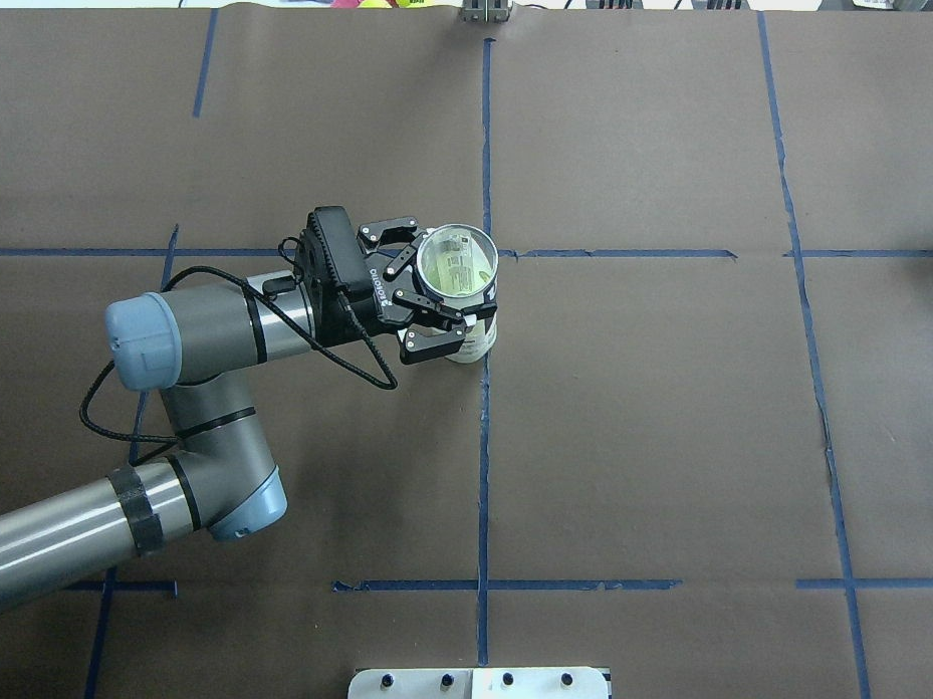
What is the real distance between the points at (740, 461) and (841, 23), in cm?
68.2
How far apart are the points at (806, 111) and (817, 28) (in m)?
0.150
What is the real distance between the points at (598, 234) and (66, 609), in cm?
73.5
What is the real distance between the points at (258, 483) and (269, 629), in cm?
19.0
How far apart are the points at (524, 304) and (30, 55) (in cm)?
79.4
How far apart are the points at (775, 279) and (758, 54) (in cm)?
36.1
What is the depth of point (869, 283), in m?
0.888
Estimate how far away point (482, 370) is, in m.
0.846
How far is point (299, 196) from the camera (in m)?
0.928
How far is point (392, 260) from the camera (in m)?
0.659
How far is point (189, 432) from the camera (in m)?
0.643
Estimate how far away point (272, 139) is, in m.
0.953
